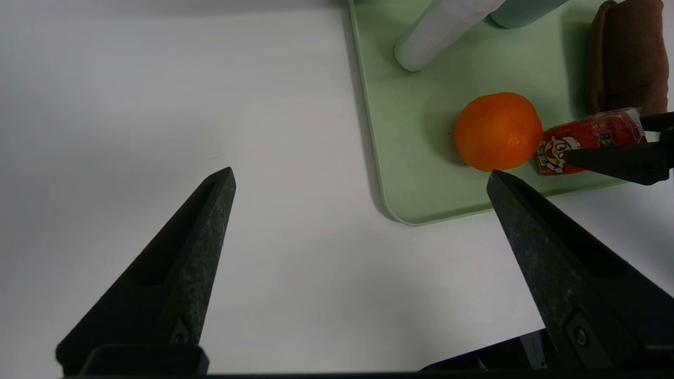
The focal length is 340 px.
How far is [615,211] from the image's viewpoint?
39.7 centimetres

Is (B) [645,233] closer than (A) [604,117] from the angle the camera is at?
No

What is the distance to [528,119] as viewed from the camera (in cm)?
28.9

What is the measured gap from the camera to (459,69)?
360mm

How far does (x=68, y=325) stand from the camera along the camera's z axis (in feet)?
0.89

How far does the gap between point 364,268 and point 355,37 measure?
0.23 m

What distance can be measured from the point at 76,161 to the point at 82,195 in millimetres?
28

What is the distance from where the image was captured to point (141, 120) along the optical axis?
0.29 meters

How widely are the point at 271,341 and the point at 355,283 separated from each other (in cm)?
9.1

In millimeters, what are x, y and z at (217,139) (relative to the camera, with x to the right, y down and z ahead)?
(-107, -47, 304)

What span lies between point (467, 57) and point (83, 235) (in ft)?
1.32

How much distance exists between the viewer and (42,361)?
0.873 feet

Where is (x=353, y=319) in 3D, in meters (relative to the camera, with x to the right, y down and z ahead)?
(0.016, 0.121, 0.321)

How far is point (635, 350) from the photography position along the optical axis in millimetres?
64

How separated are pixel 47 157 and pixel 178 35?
15.0 cm

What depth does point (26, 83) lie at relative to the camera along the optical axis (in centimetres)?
27.5

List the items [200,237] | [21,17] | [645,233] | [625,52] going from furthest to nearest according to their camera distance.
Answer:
1. [645,233]
2. [625,52]
3. [21,17]
4. [200,237]

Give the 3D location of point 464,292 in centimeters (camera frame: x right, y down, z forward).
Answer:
(13.2, 10.4, 34.8)

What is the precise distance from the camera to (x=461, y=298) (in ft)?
1.14

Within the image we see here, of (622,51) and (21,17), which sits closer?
(21,17)

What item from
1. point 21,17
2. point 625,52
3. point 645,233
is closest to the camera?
point 21,17

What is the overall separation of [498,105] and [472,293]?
0.19m
